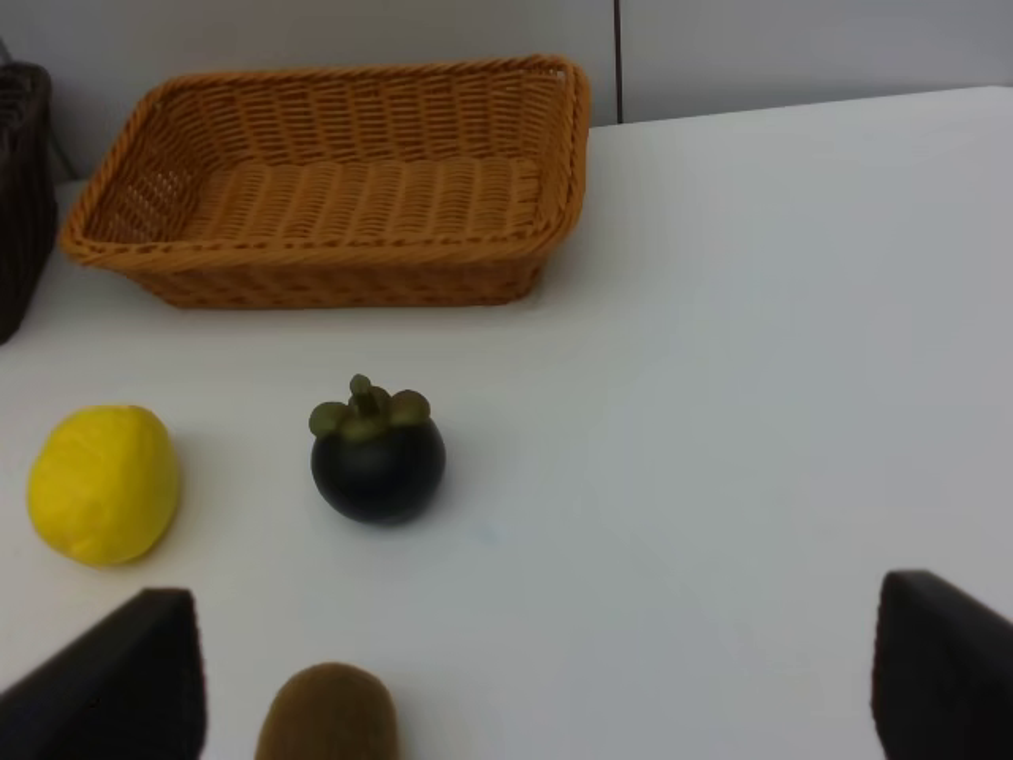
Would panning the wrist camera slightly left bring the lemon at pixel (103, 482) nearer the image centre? yes
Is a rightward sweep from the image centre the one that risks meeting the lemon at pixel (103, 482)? no
